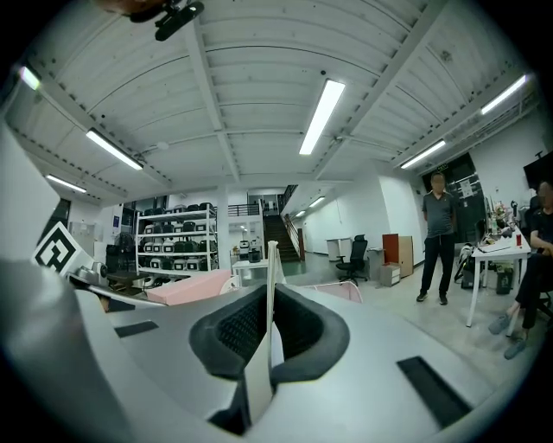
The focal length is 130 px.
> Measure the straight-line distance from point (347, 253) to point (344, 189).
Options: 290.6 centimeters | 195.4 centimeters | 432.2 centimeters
195.4 centimeters
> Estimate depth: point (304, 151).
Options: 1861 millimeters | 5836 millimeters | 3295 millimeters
1861 millimeters
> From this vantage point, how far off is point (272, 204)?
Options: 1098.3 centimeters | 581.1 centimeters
581.1 centimeters
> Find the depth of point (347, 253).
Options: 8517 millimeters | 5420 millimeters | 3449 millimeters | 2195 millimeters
3449 millimeters
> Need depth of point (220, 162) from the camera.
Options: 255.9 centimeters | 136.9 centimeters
255.9 centimeters
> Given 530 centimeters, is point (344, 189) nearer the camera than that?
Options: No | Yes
Yes
